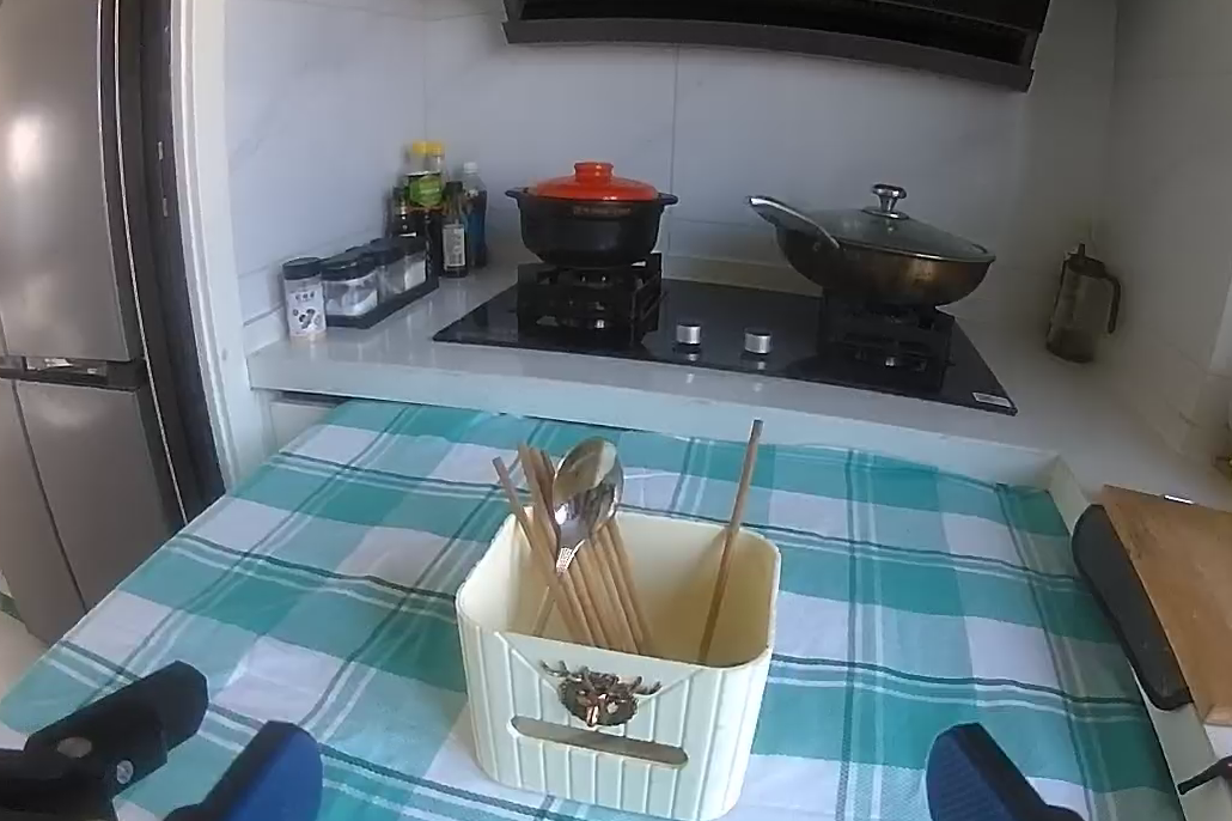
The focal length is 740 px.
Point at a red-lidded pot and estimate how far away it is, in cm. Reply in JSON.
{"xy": [589, 217], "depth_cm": 95.1}
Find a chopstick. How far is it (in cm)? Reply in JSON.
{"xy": [723, 584], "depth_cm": 43.2}
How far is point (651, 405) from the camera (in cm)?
80.6
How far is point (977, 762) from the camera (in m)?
0.105
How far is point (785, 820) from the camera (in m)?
0.394
